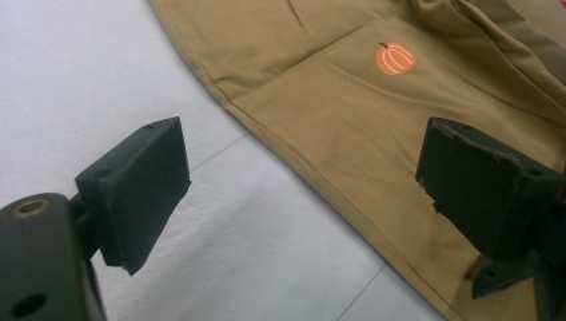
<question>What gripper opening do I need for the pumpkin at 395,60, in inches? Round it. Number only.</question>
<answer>1</answer>
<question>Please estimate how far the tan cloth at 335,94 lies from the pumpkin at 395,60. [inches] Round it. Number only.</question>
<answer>2</answer>
